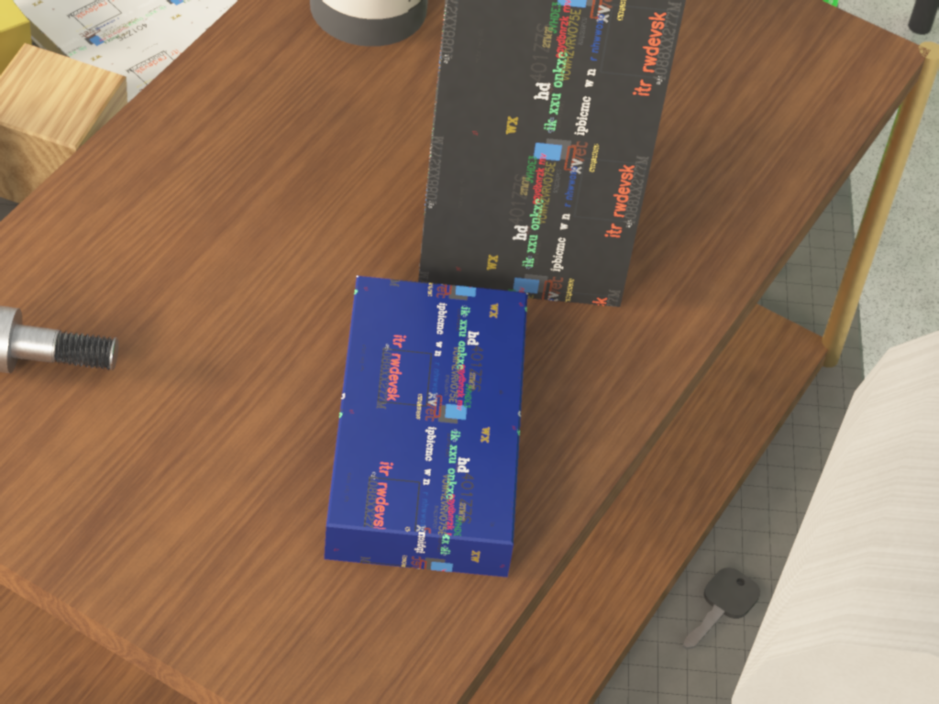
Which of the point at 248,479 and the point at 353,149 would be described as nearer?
the point at 248,479

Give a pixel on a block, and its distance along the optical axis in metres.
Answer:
(49, 115), 1.064 metres

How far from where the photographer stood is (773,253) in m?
0.844

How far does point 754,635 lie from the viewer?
978mm

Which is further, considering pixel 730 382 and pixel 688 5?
pixel 730 382

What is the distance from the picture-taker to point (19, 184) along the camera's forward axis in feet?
3.568

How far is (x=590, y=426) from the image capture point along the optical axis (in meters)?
0.784

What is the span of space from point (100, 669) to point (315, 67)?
26.4 cm

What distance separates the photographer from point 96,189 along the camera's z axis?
32.87 inches

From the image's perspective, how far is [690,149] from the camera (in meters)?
0.875

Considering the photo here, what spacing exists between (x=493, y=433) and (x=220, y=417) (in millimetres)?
97

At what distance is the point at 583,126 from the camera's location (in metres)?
0.748

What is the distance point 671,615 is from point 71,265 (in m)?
0.325

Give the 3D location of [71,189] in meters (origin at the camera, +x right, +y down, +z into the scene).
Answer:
(-0.149, -0.061, 0.834)

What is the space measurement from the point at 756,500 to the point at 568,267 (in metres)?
0.260

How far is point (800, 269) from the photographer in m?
1.117

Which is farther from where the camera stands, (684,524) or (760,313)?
(760,313)

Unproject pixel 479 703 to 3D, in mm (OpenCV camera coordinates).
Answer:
(4, 147, 930)

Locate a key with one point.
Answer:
[724, 601]
